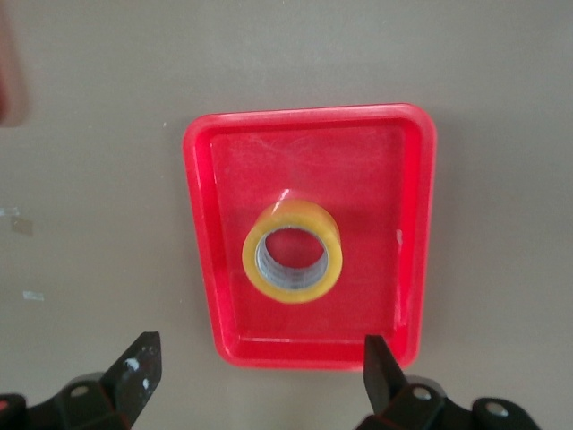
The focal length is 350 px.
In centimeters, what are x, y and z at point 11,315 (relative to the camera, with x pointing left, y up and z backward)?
(42.7, -15.3, -52.8)

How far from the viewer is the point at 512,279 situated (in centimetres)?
42.4

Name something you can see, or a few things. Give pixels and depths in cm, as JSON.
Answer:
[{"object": "tape", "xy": [294, 251], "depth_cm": 44.3}, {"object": "tray", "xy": [207, 269], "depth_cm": 43.4}]

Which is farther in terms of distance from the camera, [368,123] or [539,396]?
[539,396]

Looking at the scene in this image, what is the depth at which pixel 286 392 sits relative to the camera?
0.527m

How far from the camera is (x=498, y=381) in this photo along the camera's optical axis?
1.573ft

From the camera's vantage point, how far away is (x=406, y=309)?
0.436 meters

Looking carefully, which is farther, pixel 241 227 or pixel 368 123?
pixel 241 227

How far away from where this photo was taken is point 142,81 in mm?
387

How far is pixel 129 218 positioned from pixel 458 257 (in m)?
0.419

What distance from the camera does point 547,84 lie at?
34.8 cm

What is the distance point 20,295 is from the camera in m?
0.512

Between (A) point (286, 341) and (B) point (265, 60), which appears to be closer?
(B) point (265, 60)

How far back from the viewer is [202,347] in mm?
512

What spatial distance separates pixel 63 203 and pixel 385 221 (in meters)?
0.415

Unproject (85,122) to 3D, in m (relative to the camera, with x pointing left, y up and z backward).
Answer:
(0.243, 0.112, -0.410)

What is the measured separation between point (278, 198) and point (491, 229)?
0.832ft

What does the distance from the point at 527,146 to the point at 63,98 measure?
20.76 inches
